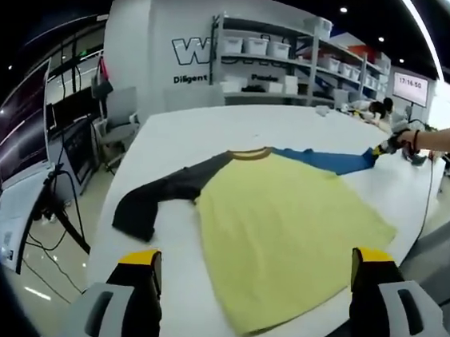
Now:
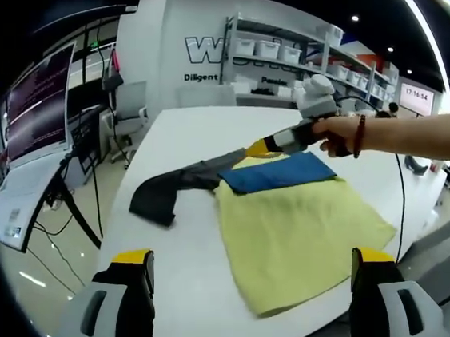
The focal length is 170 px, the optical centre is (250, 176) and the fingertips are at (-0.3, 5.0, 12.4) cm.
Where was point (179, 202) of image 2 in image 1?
[160, 214]
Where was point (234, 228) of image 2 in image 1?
[216, 241]
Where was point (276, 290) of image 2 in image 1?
[261, 307]
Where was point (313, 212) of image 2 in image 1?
[304, 217]
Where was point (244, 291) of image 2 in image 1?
[227, 310]
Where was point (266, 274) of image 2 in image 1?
[251, 290]
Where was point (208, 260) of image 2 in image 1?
[188, 277]
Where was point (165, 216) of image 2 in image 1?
[145, 231]
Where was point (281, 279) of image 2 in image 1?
[268, 295]
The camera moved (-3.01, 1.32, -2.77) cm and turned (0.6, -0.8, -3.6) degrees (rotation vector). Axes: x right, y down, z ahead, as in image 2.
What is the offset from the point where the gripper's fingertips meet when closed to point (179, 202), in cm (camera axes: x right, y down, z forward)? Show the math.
Match in image 1: (160, 214)
Lens distortion: too large to triangulate
Depth: about 31.7 cm
Right of the camera: about -14.0 cm
Down from the camera: about 5.1 cm
From the fingertips = (right, down, depth) - fingertips = (-14.0, 5.1, 31.7) - (-0.3, 5.0, 12.4) = (-13.7, 0.1, 19.3) cm
Is that point where the fingertips would close? no
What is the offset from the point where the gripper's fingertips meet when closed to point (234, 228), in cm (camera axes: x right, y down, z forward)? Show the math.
Match in image 1: (216, 241)
Lens distortion: too large to triangulate
Depth: about 28.0 cm
Right of the camera: about -2.6 cm
Down from the camera: about 8.9 cm
From the fingertips = (right, down, depth) - fingertips = (-2.6, 8.9, 28.0) - (-0.3, 5.0, 12.4) = (-2.3, 3.9, 15.6) cm
Is that point where the fingertips would close? no
